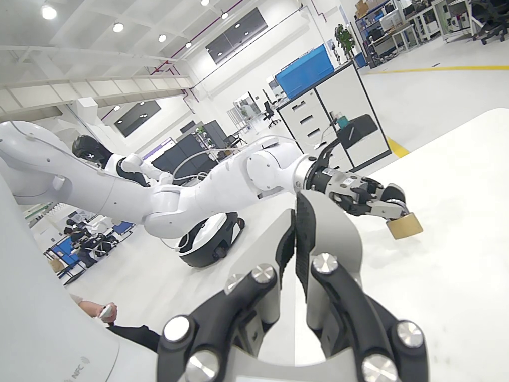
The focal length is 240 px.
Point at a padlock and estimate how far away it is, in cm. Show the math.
Position in the image: (404, 225)
Opposite edges: (391, 232), (418, 221)
Apparent size = √((418 - 391)² + (232 - 221)²) = 29 px
Real size ≈ 4.8 cm
Distance = focal length × real size / apparent size = 240 × 4.8 / 29 = 39.7 cm
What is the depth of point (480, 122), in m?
0.561
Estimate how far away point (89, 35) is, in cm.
430.1
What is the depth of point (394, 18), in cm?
538.4
